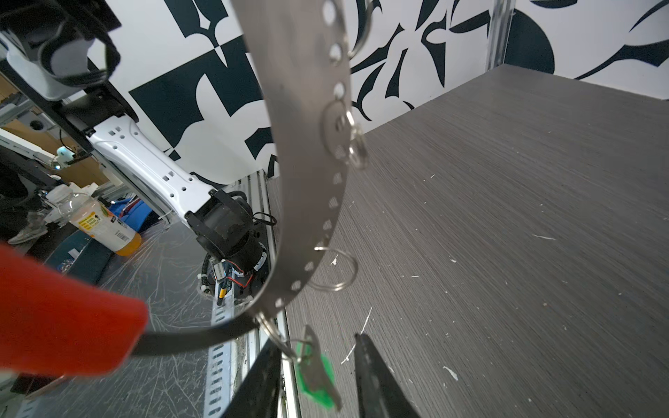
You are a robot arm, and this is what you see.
1. Where along the depth axis is point (487, 67), counting from the camera?
26.8 inches
2. What is the direct line distance between point (134, 399) and point (114, 125)?
15.3 inches
3. I'd like to know which is nearer the camera: point (224, 268) or point (145, 271).
point (224, 268)
4. Estimate how far from the lens point (374, 336) is.
12.0 inches
5. Could you estimate how far point (134, 399) is from the camera?
13.8 inches
6. How far does the camera sit from point (476, 209)?
14.7 inches
7. What's the camera's distance to point (114, 125)?
14.0 inches
8. How distant is point (374, 336) from point (145, 271)?
21.0 inches
